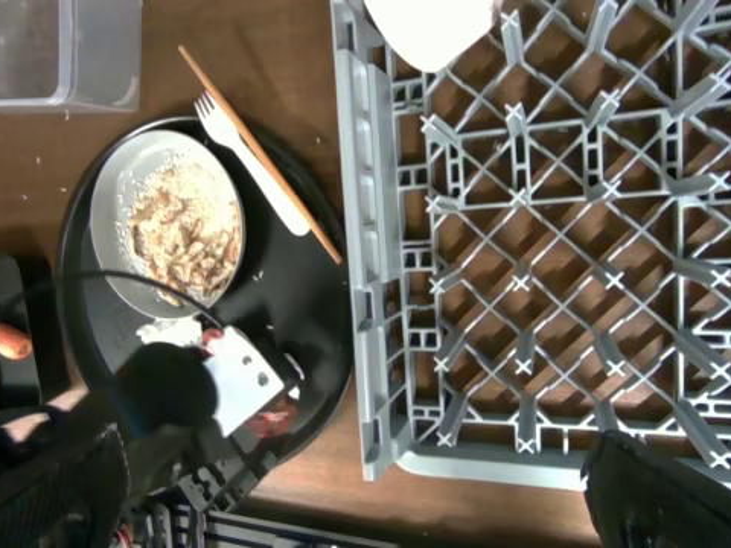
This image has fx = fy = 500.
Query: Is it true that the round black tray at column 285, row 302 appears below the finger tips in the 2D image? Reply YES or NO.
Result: NO
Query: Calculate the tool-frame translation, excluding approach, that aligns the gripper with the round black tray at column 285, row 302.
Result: left by 0.070 m and down by 0.148 m
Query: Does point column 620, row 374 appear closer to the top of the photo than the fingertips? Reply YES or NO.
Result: YES
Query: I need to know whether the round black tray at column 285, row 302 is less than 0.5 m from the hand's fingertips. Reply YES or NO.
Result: YES
